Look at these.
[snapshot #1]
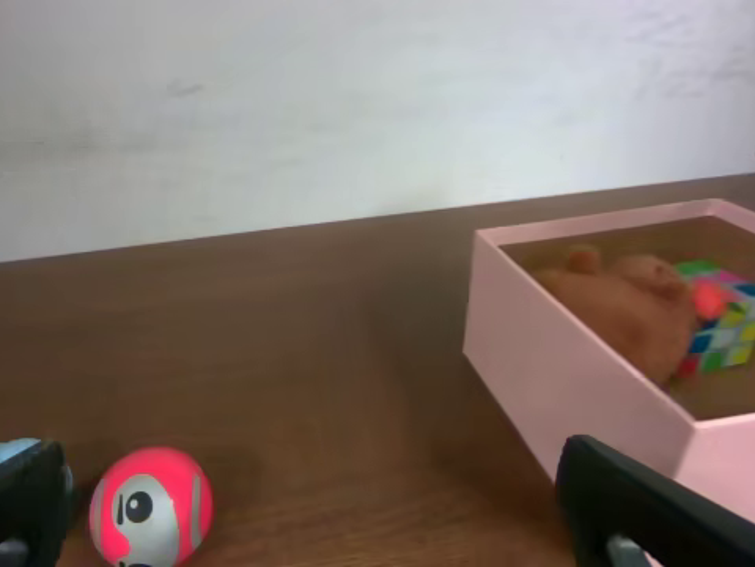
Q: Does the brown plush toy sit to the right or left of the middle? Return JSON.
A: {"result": "right"}
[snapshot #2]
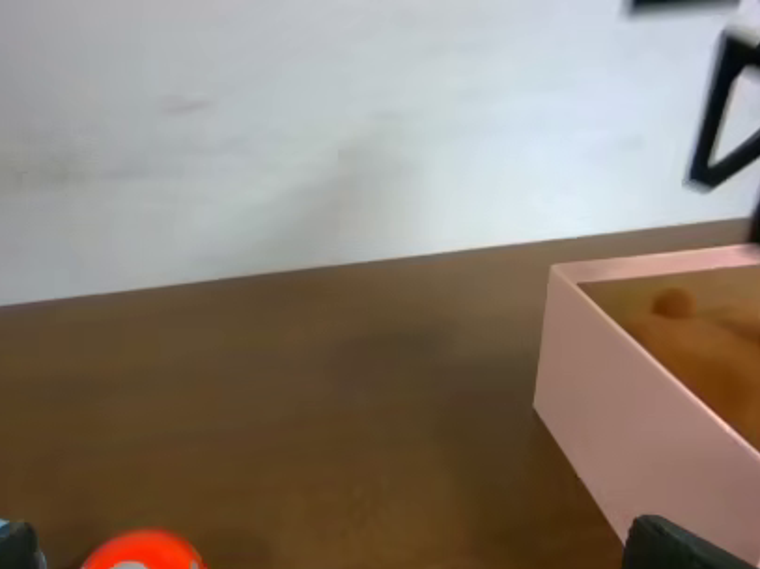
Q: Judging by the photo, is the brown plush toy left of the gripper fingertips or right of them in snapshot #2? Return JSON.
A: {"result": "right"}
